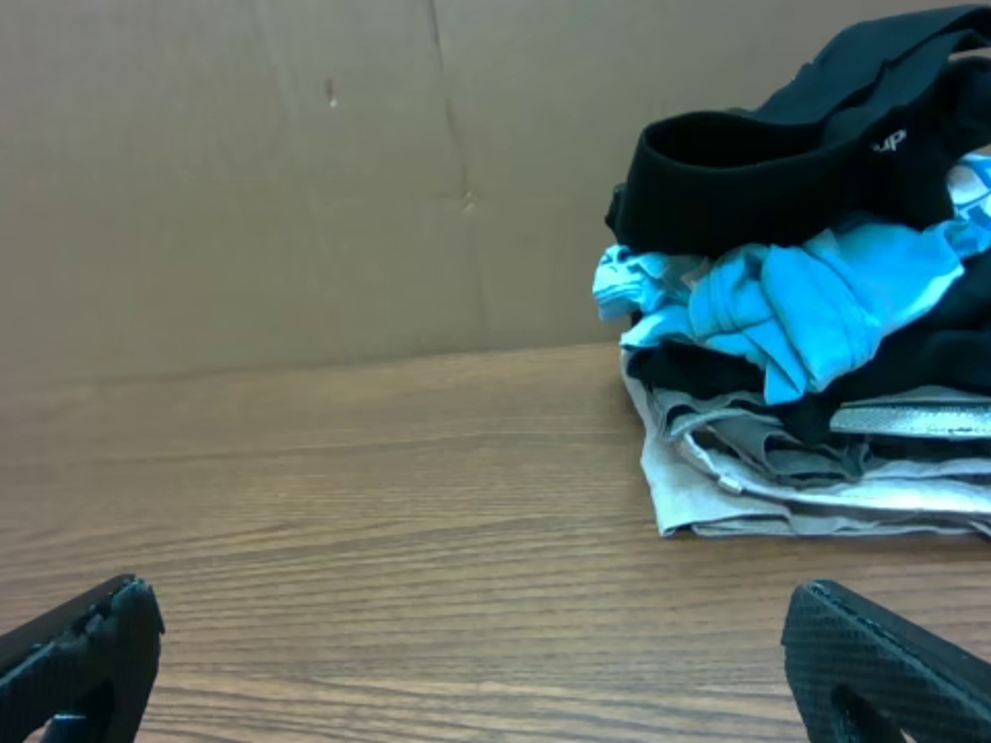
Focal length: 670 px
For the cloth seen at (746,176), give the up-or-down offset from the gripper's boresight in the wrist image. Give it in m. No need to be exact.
up by 0.03

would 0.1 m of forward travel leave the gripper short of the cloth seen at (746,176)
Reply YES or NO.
YES

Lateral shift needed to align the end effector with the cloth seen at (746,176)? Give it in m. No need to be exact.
right by 0.12

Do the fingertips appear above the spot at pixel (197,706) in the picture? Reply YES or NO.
YES

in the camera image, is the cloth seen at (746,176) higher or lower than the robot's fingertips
higher

